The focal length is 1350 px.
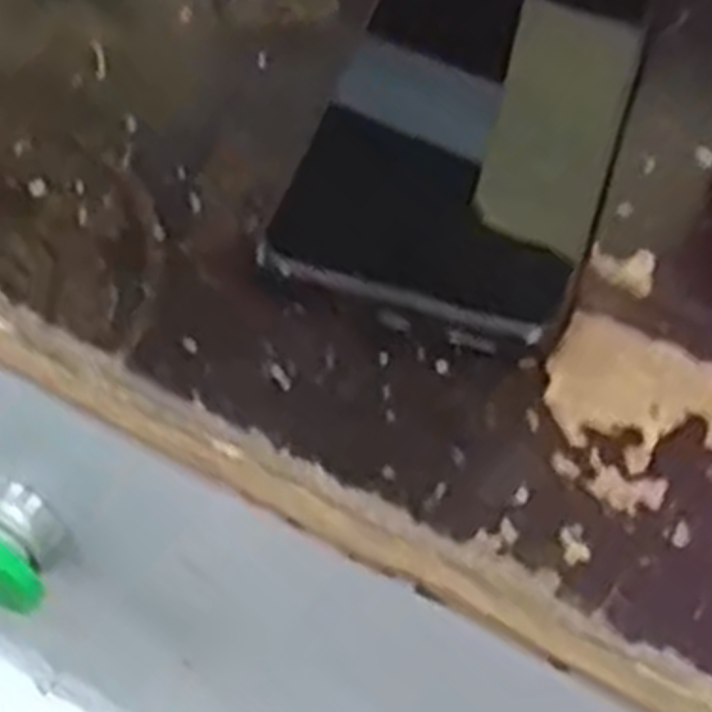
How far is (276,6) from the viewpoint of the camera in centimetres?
40.3

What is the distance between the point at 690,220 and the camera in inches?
14.20

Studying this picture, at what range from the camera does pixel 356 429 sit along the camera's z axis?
0.305 m

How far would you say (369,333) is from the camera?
0.321 metres

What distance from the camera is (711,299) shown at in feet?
1.128

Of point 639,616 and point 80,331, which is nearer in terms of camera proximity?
point 639,616

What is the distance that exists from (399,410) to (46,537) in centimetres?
13.1

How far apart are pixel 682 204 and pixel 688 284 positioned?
2.9 centimetres

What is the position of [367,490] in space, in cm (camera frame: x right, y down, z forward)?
(0.2, 2.9, 29.2)

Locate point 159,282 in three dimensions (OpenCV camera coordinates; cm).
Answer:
(-4.8, -1.8, 32.8)

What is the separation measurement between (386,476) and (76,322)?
83 millimetres

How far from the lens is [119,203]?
344mm

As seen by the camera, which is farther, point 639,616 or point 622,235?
point 622,235

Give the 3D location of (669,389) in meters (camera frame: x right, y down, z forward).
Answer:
(0.071, 0.008, 0.319)

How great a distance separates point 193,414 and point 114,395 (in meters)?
0.019

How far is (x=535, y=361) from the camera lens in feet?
1.052

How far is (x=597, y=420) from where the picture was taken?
312mm

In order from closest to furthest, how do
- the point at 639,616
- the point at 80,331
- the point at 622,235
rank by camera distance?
1. the point at 639,616
2. the point at 80,331
3. the point at 622,235

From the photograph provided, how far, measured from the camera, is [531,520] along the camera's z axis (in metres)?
0.293

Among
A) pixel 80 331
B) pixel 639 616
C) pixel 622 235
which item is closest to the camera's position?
pixel 639 616

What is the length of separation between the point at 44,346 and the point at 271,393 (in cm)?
5.5

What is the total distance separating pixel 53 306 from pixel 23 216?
3.3cm
